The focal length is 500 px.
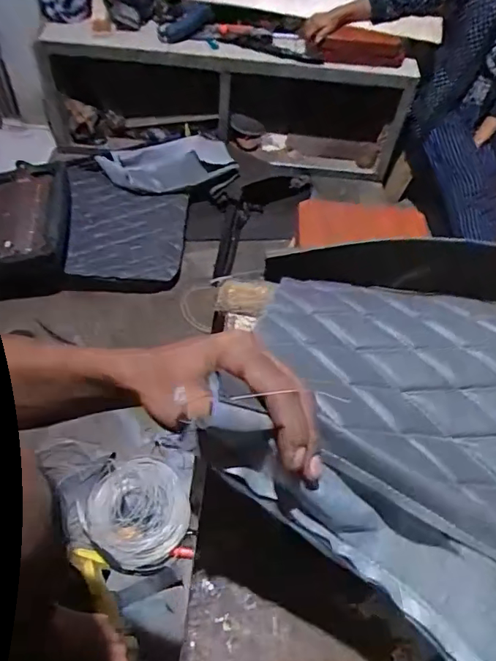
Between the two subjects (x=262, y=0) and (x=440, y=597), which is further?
(x=262, y=0)

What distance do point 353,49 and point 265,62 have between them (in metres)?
0.258

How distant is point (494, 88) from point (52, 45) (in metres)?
1.359

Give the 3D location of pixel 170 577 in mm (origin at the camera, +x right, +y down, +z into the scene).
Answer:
(-159, 509, 1028)

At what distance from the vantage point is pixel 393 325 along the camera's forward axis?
1.764 ft

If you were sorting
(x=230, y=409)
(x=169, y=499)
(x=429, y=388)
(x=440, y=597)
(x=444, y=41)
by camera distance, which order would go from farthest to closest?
(x=444, y=41)
(x=169, y=499)
(x=429, y=388)
(x=440, y=597)
(x=230, y=409)

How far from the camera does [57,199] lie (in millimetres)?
1460

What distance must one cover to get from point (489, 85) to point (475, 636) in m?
1.750

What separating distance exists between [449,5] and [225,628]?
5.884 ft

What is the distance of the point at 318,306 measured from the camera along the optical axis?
543mm

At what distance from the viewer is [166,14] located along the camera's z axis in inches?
54.18

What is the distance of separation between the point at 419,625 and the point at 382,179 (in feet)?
5.642

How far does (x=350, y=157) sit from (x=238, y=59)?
59.1 cm

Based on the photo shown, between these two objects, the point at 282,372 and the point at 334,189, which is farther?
the point at 334,189

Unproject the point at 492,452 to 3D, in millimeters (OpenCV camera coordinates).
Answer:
(229, 115, 466)

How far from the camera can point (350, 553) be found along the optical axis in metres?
0.317

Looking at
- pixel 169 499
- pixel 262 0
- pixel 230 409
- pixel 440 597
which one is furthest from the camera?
pixel 262 0

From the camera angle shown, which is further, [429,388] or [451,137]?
[451,137]

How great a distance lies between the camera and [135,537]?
1.042m

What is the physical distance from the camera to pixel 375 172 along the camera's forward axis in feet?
5.761

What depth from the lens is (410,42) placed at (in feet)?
5.207

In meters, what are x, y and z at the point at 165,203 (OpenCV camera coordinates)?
(-0.249, -0.384, 1.507)

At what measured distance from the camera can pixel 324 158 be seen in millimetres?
1780
